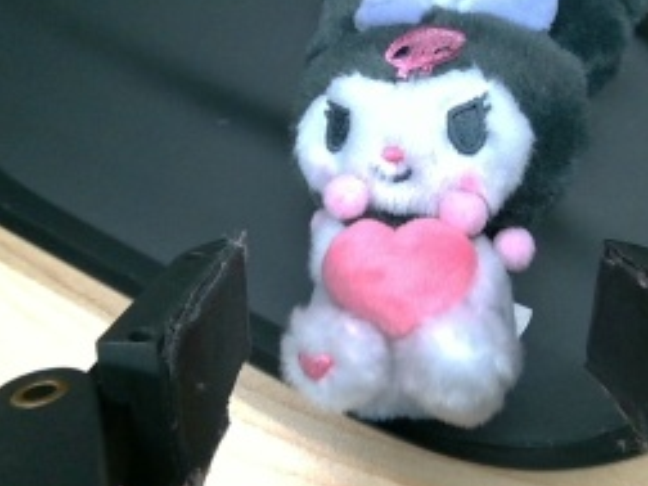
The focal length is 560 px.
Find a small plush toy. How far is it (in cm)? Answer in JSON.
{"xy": [448, 83], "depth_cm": 12.1}
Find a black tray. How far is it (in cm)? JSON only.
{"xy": [68, 78], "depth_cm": 18.6}
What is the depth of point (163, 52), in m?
0.184
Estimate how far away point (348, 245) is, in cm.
11.5
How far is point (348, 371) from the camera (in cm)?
11.3
